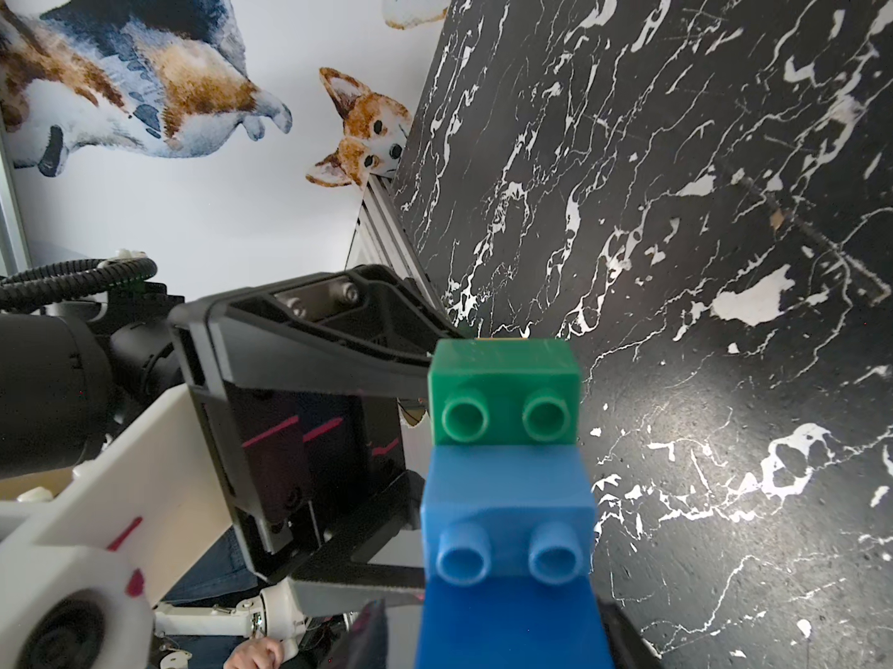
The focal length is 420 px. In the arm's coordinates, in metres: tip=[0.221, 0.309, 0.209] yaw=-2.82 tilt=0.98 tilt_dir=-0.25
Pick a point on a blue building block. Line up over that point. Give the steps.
Blue building block: at (506, 504)
Where the gripper would land: (495, 622)
Gap right in the picture ≈ 0.018 m
Gap up in the picture ≈ 0.031 m
Picture right, in the arm's axes = (cos(yaw), sin(yaw)) = (cos(-2.82), sin(-2.82)) = (-0.949, -0.316)
Picture up, in the arm's axes = (-sin(yaw), cos(yaw)) = (0.316, -0.949)
Move = gap right × picture right + gap up × picture up = 0.018 × (-0.949, -0.316) + 0.031 × (0.316, -0.949) = (-0.007, -0.035) m
New position = tip + move = (0.221, 0.309) + (-0.007, -0.035) = (0.214, 0.274) m
Length of the move = √((-0.007)² + (-0.035)²) = 0.036 m
Already lined up (within 0.02 m)? 0.036 ≥ 0.02, so no
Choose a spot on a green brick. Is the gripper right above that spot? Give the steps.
Green brick: at (503, 383)
Where the gripper would land: (495, 622)
Gap right in the picture ≈ 0.009 m
Gap up in the picture ≈ 0.051 m
Picture right, in the arm's axes = (cos(yaw), sin(yaw)) = (cos(-2.82), sin(-2.82)) = (-0.949, -0.316)
Picture up, in the arm's axes = (-sin(yaw), cos(yaw)) = (0.316, -0.949)
Move = gap right × picture right + gap up × picture up = 0.009 × (-0.949, -0.316) + 0.051 × (0.316, -0.949) = (0.008, -0.051) m
New position = tip + move = (0.221, 0.309) + (0.008, -0.051) = (0.229, 0.258) m
Length of the move = √(0.008² + (-0.051)²) = 0.052 m
Lined up (within 0.02 m)? 0.052 ≥ 0.02, so no
